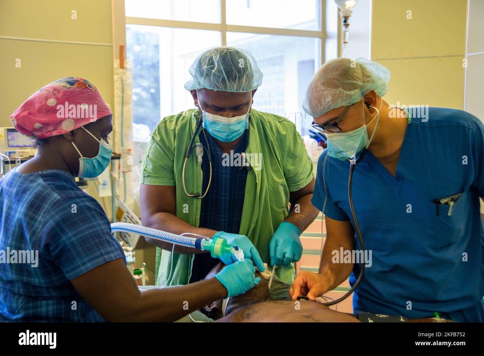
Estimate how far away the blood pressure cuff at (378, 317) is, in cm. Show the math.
Opposite edges: (356, 317), (403, 317)
Actual size ~ 14.7 cm
Size in pixels = 403 - 356 = 47 px
Focal length ~ 420 px
Depth = focal length * actual size / size in pixels = 420 * 14.7 / 47 = 131.4 cm
